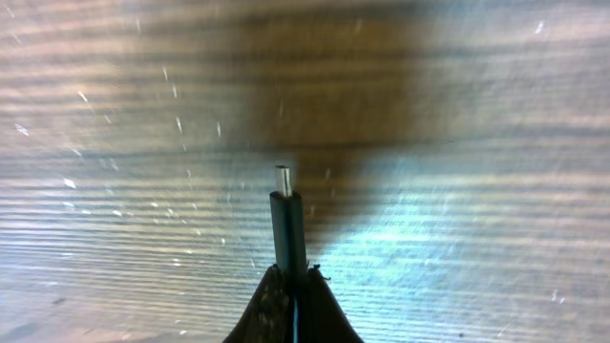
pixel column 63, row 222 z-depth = 12 cm
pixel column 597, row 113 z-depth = 8 cm
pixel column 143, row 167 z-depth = 11 cm
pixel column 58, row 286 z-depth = 14 cm
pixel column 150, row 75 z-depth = 9 cm
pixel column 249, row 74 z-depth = 9 cm
